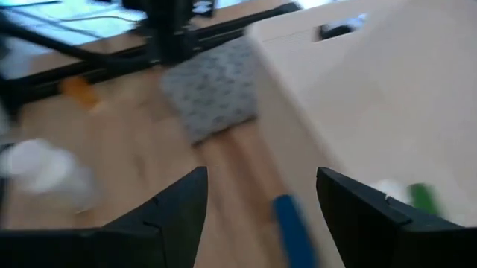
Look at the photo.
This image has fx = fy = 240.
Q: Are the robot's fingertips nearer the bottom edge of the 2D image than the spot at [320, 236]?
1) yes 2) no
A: 2) no
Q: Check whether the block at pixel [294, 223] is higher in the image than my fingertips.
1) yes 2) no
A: 2) no
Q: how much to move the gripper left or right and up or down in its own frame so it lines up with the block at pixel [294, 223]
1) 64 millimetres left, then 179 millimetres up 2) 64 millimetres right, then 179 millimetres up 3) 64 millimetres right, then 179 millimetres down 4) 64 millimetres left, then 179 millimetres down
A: 3) 64 millimetres right, then 179 millimetres down
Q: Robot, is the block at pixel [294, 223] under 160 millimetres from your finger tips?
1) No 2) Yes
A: 1) No
